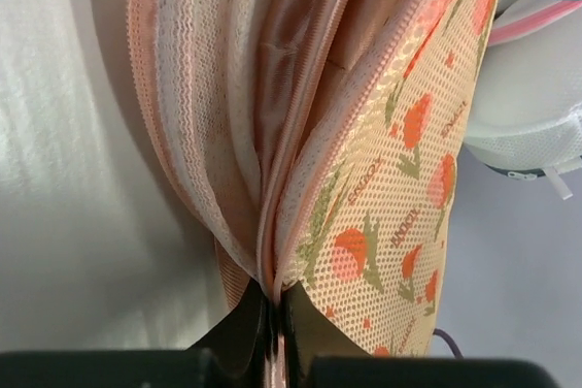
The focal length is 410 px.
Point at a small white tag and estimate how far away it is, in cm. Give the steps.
Position in the image: (562, 188)
Edge pixels: (548, 167), (568, 197)
Apparent size = √((568 - 548)² + (197 - 167)²) = 36 px
True size ≈ 3.7 cm
Distance = focal length × true size / apparent size = 410 × 3.7 / 36 = 42.1 cm
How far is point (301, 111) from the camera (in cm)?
11.9
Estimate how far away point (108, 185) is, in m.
0.092
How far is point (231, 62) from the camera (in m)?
0.111
